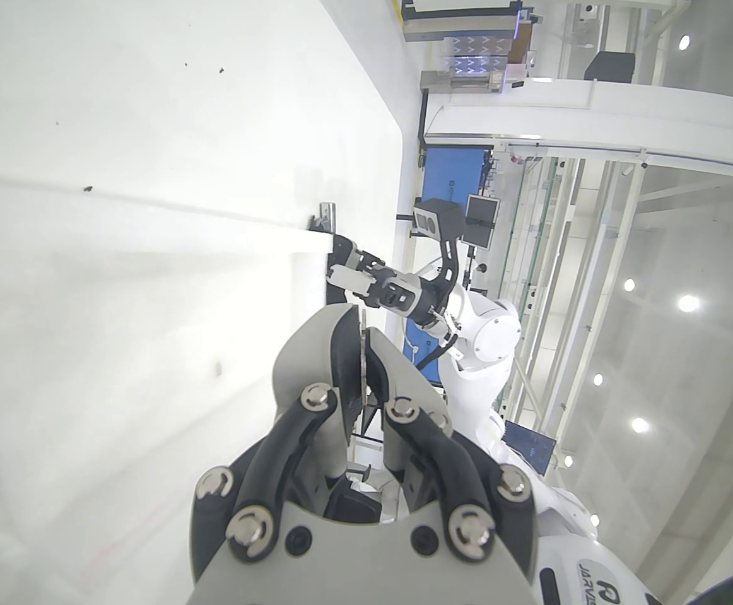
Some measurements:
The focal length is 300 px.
**Question:** Depth estimate for point 293,292, please. Reply in plain English.
**Answer:** 0.319 m or so.

**Question:** how far away is point 290,33 from the camera in this shot
Reply in plain English.
**Answer:** Roughly 0.275 m from the viewpoint.

**Question:** Say the depth of point 424,315. Reply in plain English.
**Answer:** It's 0.380 m away.

**Question:** Is point 539,303 farther from the camera than point 371,74?
**Answer:** Yes

**Question:** i need the depth for point 48,178
Reply in plain English.
**Answer:** Roughly 0.121 m.

**Question:** What's the depth to point 561,475? Reply in plain English.
**Answer:** About 5.021 m.

